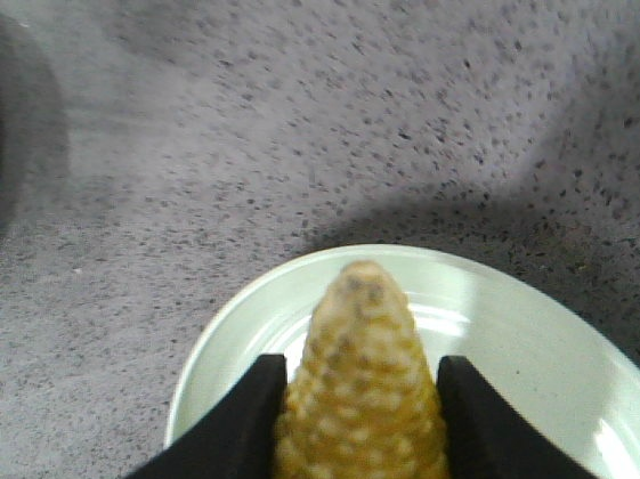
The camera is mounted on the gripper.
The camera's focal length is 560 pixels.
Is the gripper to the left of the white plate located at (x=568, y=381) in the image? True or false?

true

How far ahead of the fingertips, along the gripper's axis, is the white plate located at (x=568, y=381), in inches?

About 1.3 in along the axis.

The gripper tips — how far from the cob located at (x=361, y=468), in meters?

My estimate: 0.034 m.

